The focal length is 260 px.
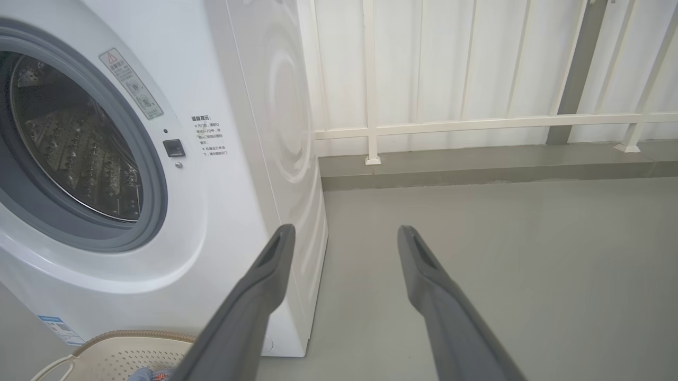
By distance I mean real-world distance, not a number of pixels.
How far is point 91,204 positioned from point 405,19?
1.180 m

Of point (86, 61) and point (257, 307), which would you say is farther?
point (86, 61)

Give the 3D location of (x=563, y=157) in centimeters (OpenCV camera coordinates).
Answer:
(98.7, -23.8, 110.6)

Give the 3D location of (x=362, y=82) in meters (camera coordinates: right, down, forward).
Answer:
(0.109, -0.569, 1.137)

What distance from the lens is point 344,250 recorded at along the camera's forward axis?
837mm

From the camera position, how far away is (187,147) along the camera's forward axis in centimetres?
32.2

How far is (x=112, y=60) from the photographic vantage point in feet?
0.905

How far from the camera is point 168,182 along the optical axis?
1.157ft

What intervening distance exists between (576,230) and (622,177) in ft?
1.761

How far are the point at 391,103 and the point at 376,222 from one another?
58.0cm

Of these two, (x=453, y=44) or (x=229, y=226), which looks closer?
(x=229, y=226)

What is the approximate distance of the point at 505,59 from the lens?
101.9cm

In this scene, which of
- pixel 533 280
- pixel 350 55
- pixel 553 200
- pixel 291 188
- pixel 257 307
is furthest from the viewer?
pixel 350 55

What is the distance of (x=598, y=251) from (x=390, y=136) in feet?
3.046

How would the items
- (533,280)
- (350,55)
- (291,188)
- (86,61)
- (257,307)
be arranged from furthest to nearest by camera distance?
(350,55) > (533,280) > (291,188) > (86,61) > (257,307)

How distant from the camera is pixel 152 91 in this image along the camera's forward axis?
29.0 cm

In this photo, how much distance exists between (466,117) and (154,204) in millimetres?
1188

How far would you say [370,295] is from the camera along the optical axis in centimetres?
67.6

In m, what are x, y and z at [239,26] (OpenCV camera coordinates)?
(-0.111, -0.211, 0.291)

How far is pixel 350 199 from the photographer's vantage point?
3.650 ft

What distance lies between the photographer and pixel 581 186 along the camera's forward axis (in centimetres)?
101.5

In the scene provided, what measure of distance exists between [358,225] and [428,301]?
34.26 inches

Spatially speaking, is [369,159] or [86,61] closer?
[86,61]
